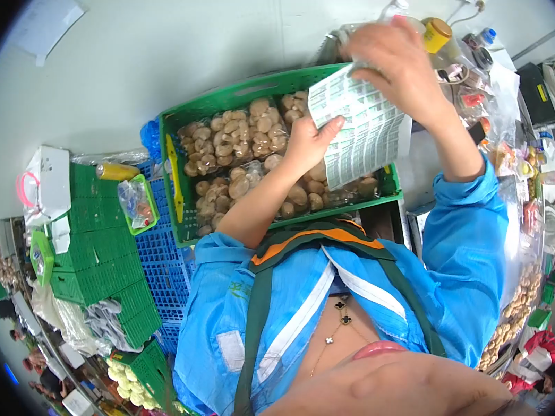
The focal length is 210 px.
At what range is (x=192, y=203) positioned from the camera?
2.161 feet

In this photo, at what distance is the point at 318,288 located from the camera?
8.51 inches

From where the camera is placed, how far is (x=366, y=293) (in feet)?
0.617

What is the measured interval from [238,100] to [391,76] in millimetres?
547

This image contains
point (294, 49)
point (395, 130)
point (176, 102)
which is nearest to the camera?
point (395, 130)

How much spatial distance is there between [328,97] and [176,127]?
53.5 centimetres

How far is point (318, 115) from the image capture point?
0.828 ft

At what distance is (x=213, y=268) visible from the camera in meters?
0.305

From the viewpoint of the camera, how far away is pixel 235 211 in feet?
1.097

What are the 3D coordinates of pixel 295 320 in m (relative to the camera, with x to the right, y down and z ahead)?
(0.016, 0.108, 0.185)

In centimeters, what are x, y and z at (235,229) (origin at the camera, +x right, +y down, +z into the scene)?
(-6.8, 3.5, 33.6)

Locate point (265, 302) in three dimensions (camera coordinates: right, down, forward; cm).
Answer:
(-1.5, 10.9, 22.9)

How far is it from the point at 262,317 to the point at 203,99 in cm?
58.8

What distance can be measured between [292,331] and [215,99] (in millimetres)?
621

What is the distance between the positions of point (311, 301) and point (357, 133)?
0.237 metres

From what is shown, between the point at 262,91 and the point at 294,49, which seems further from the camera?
the point at 294,49

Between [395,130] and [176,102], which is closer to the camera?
[395,130]

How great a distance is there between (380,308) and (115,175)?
63.61 inches

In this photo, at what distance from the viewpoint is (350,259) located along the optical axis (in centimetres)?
25.8

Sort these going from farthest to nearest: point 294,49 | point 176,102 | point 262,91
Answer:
point 176,102 > point 294,49 > point 262,91

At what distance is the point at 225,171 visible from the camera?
69.4cm

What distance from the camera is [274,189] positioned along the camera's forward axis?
30.7 cm
